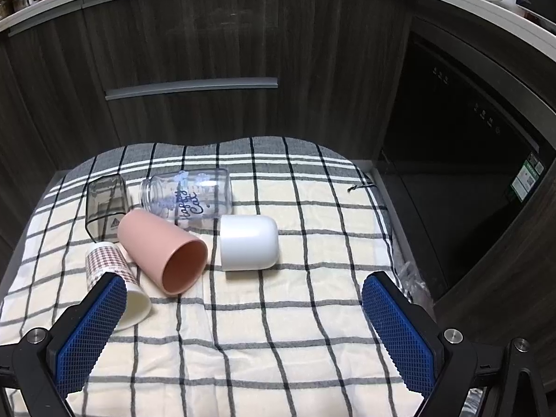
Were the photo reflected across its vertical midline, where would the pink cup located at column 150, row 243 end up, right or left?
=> Right.
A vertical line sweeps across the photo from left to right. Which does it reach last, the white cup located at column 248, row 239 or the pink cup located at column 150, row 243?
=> The white cup.
